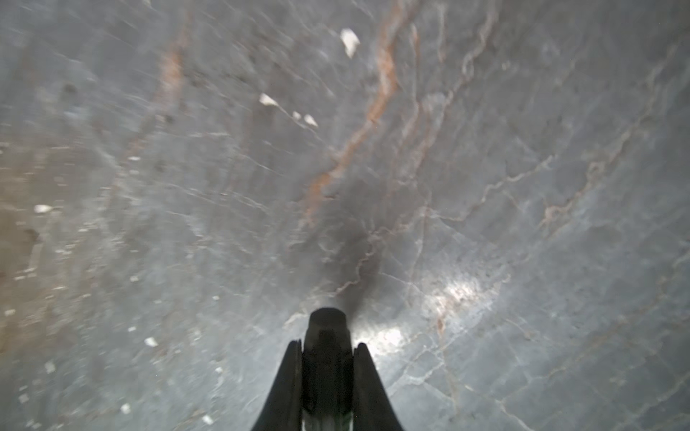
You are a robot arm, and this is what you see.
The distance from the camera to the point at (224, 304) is 5 inches.
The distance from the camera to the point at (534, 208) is 4 inches.
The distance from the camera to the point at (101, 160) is 6 inches.
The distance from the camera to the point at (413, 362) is 5 inches.
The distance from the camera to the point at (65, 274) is 6 inches.
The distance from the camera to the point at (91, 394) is 6 inches.
